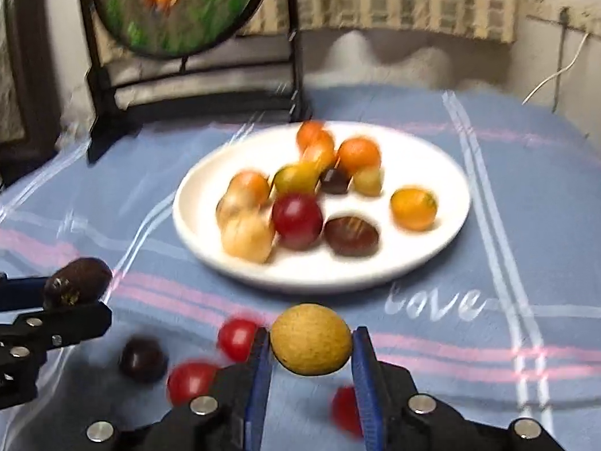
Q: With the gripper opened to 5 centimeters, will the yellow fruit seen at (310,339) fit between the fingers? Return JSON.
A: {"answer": true}
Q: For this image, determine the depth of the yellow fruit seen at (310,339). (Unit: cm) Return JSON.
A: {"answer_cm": 11.0}
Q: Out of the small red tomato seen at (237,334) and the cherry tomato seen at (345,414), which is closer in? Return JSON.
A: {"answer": "cherry tomato"}
